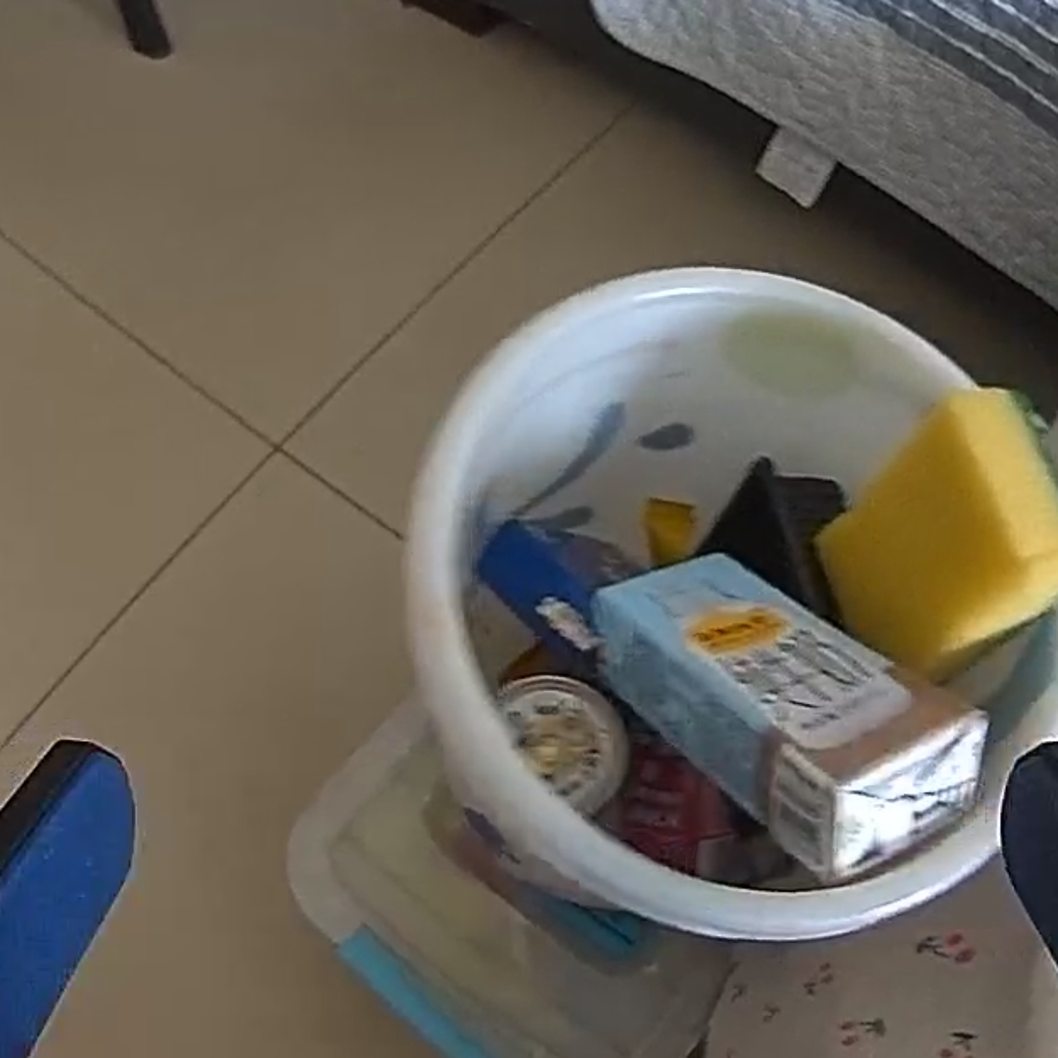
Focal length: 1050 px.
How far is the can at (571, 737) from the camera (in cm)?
32.7
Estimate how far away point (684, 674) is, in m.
0.278
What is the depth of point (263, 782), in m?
0.512
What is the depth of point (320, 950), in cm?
47.5
